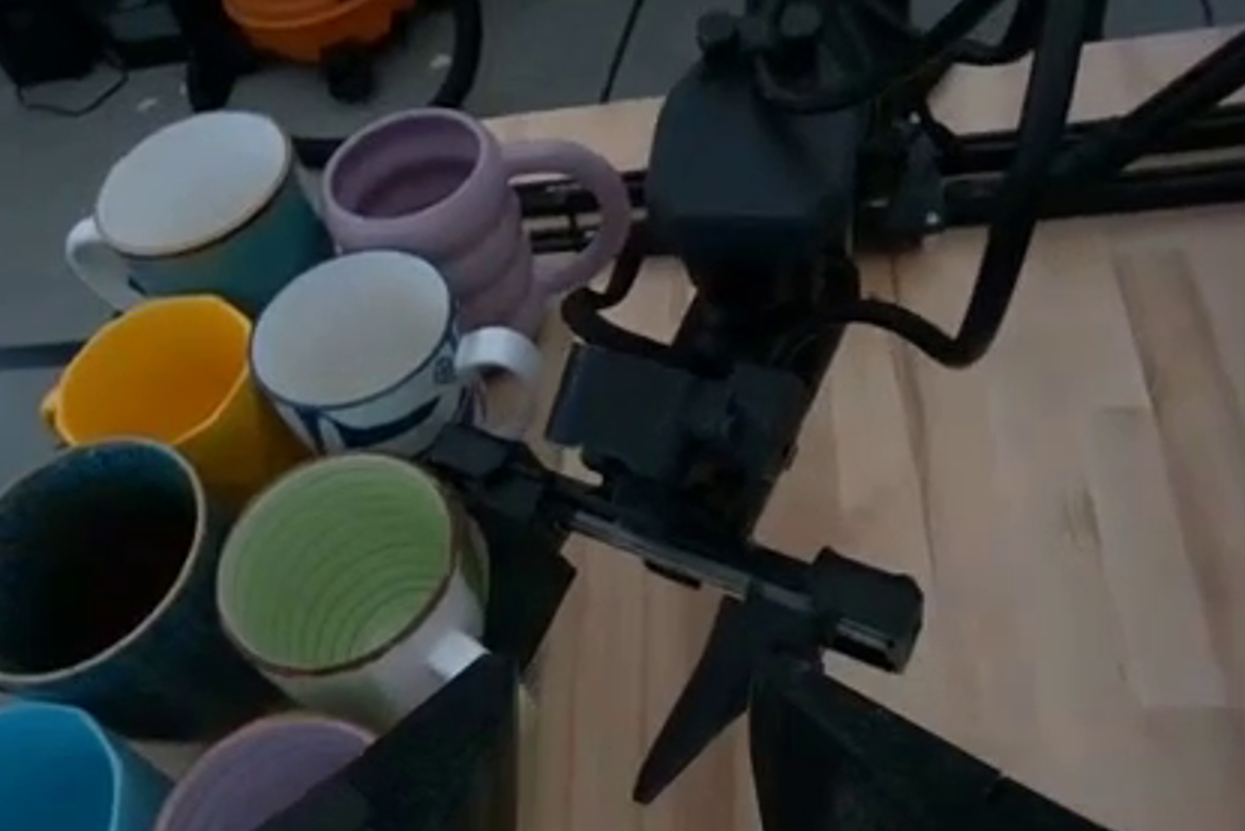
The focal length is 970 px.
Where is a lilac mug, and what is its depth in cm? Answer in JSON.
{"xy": [397, 154], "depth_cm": 44.4}
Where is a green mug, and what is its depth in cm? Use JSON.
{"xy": [352, 574], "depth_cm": 34.2}
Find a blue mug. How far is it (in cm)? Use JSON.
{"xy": [205, 226], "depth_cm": 40.6}
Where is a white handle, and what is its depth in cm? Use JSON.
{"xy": [91, 256], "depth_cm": 45.0}
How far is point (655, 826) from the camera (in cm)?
50.8
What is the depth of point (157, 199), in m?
0.422
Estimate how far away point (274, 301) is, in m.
0.391
